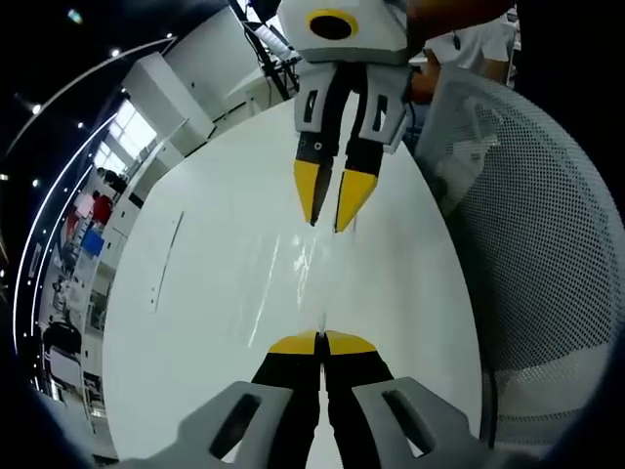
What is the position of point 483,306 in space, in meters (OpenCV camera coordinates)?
(0.222, 0.094, 0.200)

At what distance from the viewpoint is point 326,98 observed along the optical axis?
0.127 meters

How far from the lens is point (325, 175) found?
160 millimetres

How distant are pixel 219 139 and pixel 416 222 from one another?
0.838m

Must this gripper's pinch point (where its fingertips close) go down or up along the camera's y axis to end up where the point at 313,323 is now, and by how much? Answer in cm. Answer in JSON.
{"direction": "down", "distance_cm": 5.3}

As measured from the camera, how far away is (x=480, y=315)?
0.201m

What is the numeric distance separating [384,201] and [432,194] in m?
0.071

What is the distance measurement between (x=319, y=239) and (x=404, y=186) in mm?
147

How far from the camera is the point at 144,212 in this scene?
78.7cm

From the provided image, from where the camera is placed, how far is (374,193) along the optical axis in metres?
0.292

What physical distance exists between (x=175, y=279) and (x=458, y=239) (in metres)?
0.545

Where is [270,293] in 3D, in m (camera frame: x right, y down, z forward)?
(-0.067, 0.079, 0.273)

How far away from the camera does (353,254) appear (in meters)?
0.257

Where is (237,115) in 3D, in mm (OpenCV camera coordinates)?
(-1617, -2402, 3430)

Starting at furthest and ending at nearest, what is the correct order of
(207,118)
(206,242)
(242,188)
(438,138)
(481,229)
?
(207,118) > (242,188) > (206,242) > (438,138) > (481,229)

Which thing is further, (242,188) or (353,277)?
(242,188)

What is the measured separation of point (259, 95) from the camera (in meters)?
1.848

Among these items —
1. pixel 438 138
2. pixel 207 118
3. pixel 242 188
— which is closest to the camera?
pixel 438 138

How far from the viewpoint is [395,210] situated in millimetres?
265

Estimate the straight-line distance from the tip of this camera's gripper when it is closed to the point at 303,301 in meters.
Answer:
0.130

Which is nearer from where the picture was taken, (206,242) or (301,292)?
(301,292)

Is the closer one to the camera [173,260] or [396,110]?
[396,110]

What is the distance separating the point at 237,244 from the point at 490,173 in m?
0.394

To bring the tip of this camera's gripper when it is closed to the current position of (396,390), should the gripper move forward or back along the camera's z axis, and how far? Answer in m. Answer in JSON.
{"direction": "back", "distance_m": 0.072}

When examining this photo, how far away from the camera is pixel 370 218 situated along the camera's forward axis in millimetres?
274

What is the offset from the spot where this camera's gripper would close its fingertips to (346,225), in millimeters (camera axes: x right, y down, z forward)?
(25, -59, 42)

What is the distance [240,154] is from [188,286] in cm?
39.1
